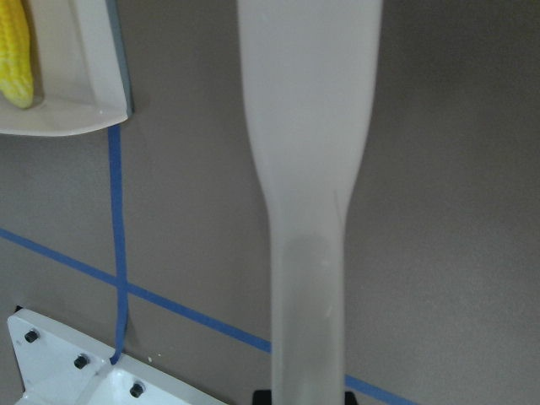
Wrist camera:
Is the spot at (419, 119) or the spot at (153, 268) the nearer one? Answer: The spot at (419, 119), I think.
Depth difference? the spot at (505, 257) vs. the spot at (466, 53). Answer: Approximately 3 cm.
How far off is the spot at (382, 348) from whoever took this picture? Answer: Its depth is about 24 cm.
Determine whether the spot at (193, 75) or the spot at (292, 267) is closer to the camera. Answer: The spot at (292, 267), it seems.
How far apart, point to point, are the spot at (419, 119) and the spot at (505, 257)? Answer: Approximately 8 cm.
